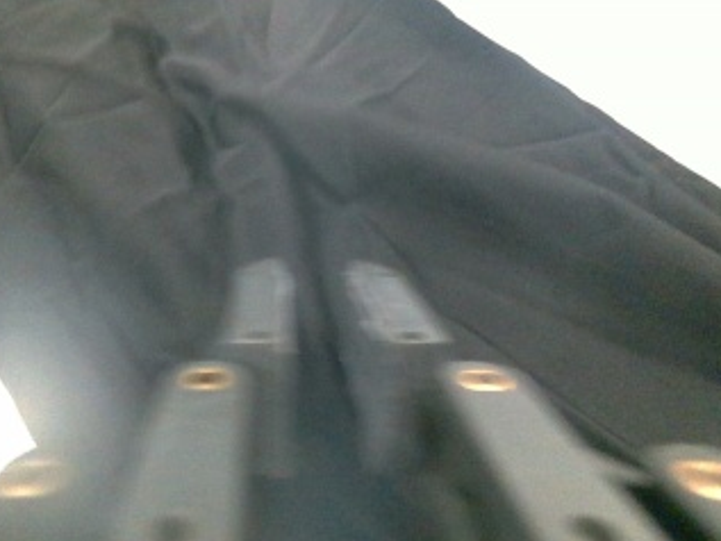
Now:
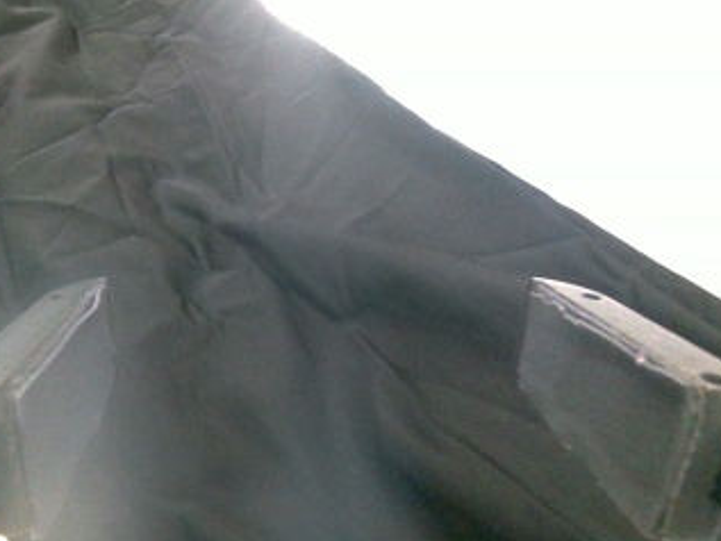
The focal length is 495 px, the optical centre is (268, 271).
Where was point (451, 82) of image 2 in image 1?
out of view
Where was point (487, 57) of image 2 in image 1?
out of view
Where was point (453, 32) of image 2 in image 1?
out of view
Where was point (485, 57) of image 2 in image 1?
out of view
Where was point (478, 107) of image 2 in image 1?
out of view
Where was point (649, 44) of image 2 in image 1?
out of view
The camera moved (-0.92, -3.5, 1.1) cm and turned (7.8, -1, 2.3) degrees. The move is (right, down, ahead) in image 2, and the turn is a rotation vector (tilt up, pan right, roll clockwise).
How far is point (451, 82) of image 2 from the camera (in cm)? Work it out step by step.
In image 1: out of view, so can't triangulate
Depth ≈ 23.0 cm
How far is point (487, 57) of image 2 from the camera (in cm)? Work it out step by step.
In image 1: out of view, so can't triangulate
Depth ≈ 24.1 cm
